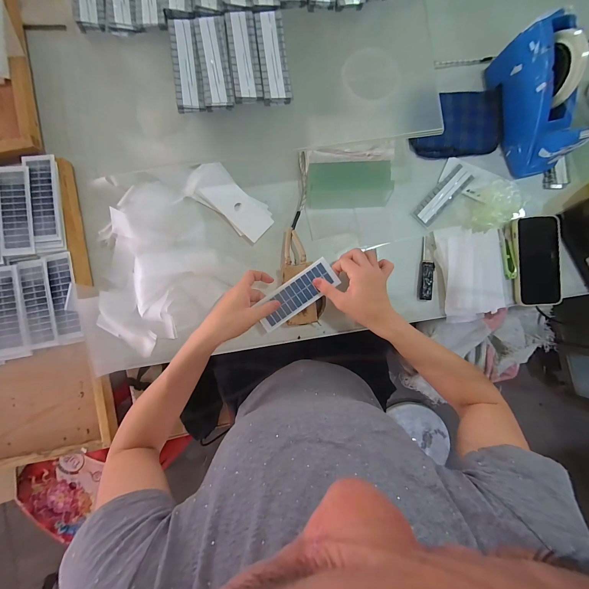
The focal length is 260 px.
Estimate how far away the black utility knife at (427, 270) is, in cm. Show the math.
Edge pixels: (430, 233), (424, 300)
Actual size parallel to the image plane ≈ 12.3 cm
Size in the image = √((430 - 424)² + (300 - 233)²) = 67 px
Depth = focal length × actual size / size in the image = 260 × 12.3 / 67 = 47.7 cm
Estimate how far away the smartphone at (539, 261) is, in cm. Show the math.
Edge pixels: (534, 217), (538, 305)
Actual size parallel to the image plane ≈ 16.2 cm
Size in the image = √((538 - 534)² + (305 - 217)²) = 88 px
Depth = focal length × actual size / size in the image = 260 × 16.2 / 88 = 47.9 cm
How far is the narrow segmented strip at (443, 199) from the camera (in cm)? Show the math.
Edge pixels: (468, 169), (417, 220)
Actual size parallel to the image plane ≈ 13.3 cm
Size in the image = √((468 - 417)² + (220 - 169)²) = 72 px
Depth = focal length × actual size / size in the image = 260 × 13.3 / 72 = 48.0 cm
